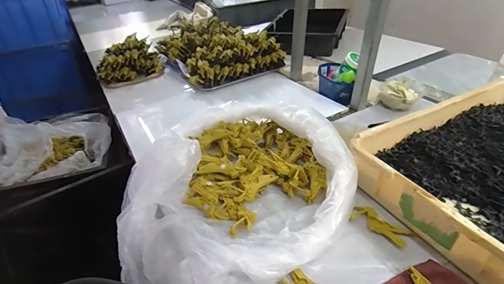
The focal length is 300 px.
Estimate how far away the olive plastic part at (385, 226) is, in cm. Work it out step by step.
Edge pixels: (351, 212), (406, 243)
Real size ≈ 10.9 cm
Size in the image = √((406 − 351)² + (243 − 212)²) = 63 px
Distance = focal length × real size / size in the image = 300 × 10.9 / 63 = 51.9 cm
